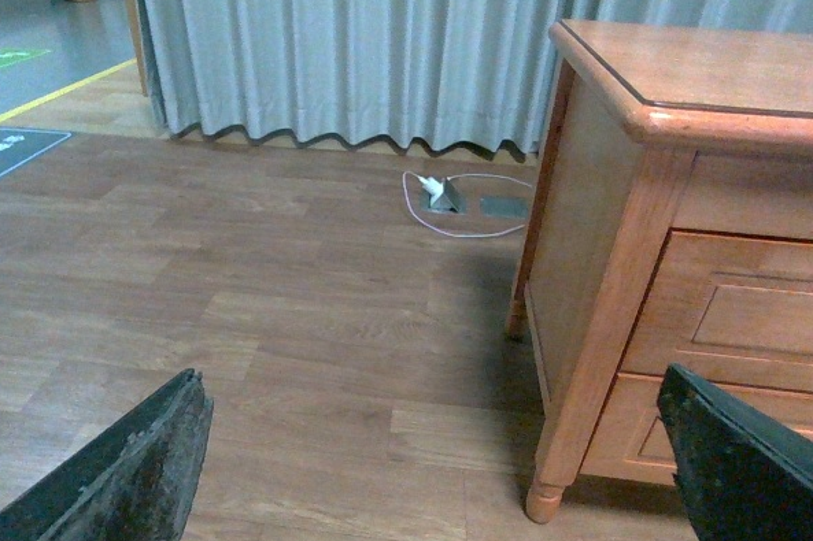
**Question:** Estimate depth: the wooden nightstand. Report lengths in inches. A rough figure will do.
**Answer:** 17 in

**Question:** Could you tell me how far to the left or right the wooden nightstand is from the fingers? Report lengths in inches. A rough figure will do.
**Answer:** 9 in to the right

